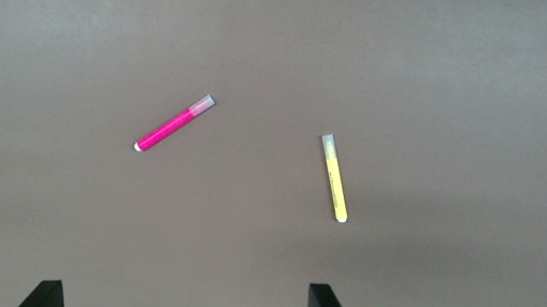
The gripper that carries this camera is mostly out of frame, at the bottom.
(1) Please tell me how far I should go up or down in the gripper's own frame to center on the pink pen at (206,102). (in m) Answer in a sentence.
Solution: The gripper's vertical error to the pink pen at (206,102), expressed in its own frame, is 0.064 m up.
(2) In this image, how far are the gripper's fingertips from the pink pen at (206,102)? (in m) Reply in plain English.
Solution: Straight-line range from the fingertips to the pink pen: 0.447 m.
